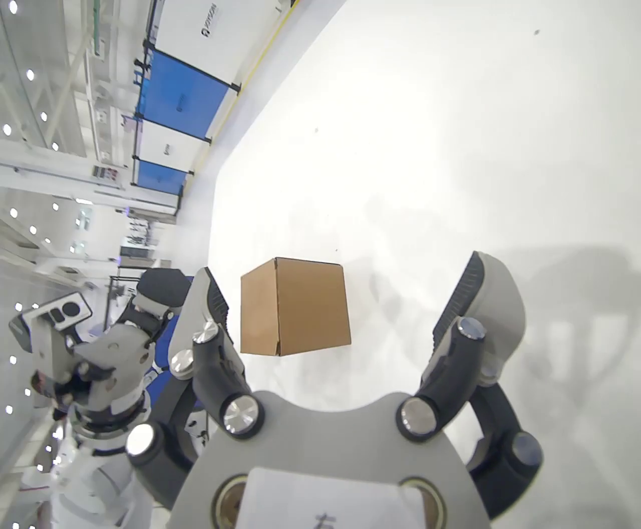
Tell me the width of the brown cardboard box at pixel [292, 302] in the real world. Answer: 10.8 cm
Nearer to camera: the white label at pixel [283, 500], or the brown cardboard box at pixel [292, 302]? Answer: the white label
